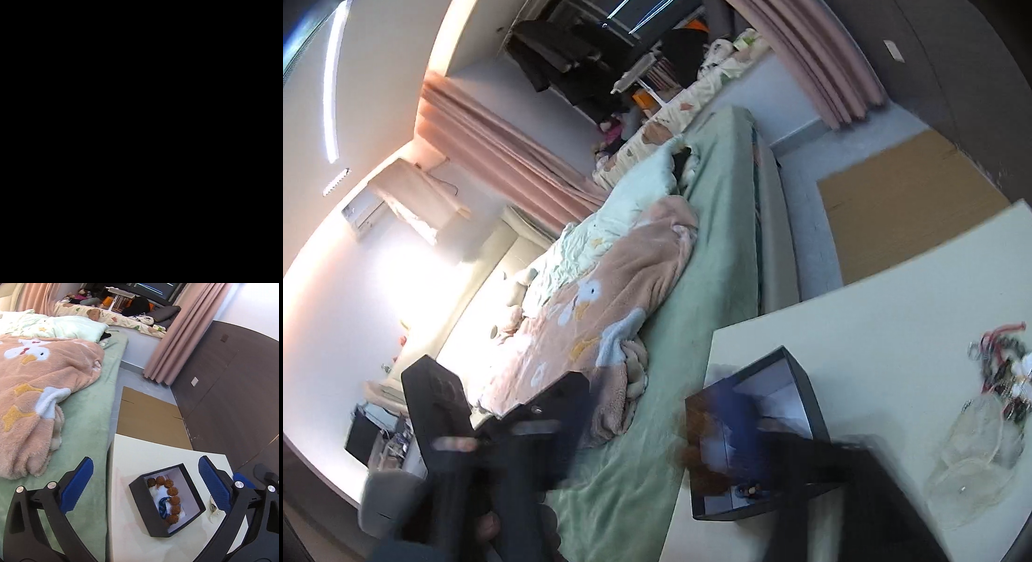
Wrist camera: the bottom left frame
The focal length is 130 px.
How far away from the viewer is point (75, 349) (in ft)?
1.176

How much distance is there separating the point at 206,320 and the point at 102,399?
5.235 ft

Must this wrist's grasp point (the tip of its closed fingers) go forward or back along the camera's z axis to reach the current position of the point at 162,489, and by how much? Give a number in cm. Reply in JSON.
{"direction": "forward", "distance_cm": 9.9}

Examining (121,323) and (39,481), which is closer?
(39,481)

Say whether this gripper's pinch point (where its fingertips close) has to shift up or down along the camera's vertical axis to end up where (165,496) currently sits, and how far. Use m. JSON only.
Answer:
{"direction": "down", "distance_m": 0.108}

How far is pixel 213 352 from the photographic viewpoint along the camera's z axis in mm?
1104

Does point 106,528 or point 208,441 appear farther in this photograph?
point 208,441

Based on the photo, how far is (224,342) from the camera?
37.24 inches

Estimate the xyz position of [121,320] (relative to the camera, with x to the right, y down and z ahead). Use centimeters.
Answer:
(-22.6, -118.9, 120.8)

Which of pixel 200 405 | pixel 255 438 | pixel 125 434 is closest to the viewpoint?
pixel 255 438

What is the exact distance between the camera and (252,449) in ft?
1.917

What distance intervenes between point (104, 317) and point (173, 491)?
172.3 centimetres

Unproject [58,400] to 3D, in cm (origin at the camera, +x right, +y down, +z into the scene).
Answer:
(-17.6, -4.6, 24.4)

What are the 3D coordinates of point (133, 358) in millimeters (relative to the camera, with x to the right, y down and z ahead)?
(-83, -836, 1586)

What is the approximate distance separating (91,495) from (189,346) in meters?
1.695

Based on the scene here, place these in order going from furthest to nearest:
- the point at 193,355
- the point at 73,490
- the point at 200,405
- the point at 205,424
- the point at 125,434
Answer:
the point at 193,355 → the point at 200,405 → the point at 205,424 → the point at 125,434 → the point at 73,490

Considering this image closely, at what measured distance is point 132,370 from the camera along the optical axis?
66.44 inches

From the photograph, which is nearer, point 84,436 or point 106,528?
point 106,528

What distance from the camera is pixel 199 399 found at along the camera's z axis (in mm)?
1204

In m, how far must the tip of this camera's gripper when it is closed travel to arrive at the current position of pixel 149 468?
0.171

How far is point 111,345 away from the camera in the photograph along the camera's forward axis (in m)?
0.792

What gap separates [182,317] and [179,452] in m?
1.459

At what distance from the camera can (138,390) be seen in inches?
56.43

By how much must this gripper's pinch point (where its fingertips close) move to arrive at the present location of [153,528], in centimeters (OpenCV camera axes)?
(1.5, 14.5, 3.7)

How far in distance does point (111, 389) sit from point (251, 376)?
969mm

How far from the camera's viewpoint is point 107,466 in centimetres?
26.9

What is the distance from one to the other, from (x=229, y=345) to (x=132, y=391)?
1.131 meters
